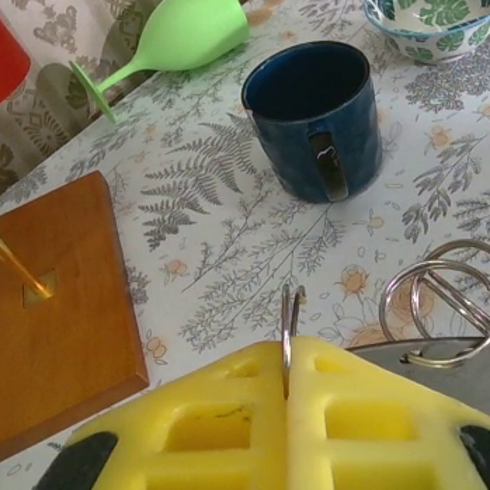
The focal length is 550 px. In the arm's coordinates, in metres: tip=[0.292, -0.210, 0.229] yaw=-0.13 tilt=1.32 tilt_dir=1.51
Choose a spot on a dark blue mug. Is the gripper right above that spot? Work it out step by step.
Dark blue mug: pixel (309, 103)
Where the gripper would land: below the image
Gap right in the image ≈ -0.022 m
Gap up in the image ≈ 0.299 m
Image right, in the arm's axes = (cos(yaw), sin(yaw)) = (cos(-0.13), sin(-0.13)) = (0.992, -0.130)
Image up, in the arm's axes = (-sin(yaw), cos(yaw)) = (0.130, 0.992)
Move = gap right · image right + gap up · image up = -0.022 · (0.992, -0.130) + 0.299 · (0.130, 0.992) = (0.017, 0.299) m
Goal = tip + move = (0.292, -0.210) + (0.017, 0.299) = (0.309, 0.089) m
Length of the move = √(0.017² + 0.299²) = 0.299 m
Lined up (within 0.02 m)? 0.299 ≥ 0.02, so no
